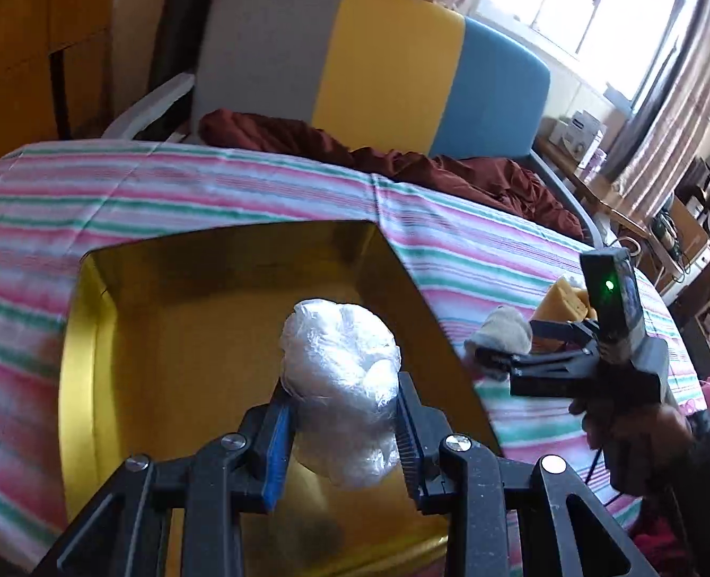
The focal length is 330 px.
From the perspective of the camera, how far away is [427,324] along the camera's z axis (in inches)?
10.10

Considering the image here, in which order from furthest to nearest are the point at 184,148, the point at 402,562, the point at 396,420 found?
the point at 184,148
the point at 402,562
the point at 396,420

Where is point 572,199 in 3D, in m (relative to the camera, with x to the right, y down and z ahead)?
(0.677, -0.277, 0.819)

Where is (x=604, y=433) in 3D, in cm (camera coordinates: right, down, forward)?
(20.4, 11.5, 18.7)

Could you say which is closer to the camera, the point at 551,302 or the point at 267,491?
the point at 267,491

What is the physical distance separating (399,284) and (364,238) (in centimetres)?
6.5

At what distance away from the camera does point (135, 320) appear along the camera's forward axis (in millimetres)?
234

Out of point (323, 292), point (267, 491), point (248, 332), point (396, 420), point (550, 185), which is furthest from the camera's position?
point (550, 185)

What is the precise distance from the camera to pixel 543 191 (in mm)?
761

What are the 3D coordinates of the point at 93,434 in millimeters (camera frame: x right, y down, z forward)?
(-190, 106, 162)

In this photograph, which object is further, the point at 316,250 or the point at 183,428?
the point at 316,250

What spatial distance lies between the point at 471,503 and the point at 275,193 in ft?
1.29

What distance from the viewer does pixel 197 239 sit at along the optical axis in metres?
0.25

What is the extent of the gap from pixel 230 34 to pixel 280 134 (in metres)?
0.52

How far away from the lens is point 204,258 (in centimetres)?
27.2

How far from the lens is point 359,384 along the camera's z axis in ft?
0.35

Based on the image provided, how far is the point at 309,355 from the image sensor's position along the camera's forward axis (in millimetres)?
111

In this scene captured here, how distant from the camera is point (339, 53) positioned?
745 millimetres

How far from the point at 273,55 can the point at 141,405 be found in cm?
92.3

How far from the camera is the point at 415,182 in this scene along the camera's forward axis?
1.666 ft

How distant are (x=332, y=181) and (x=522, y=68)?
2.982ft

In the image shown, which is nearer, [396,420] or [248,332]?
[396,420]

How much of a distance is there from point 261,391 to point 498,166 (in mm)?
692
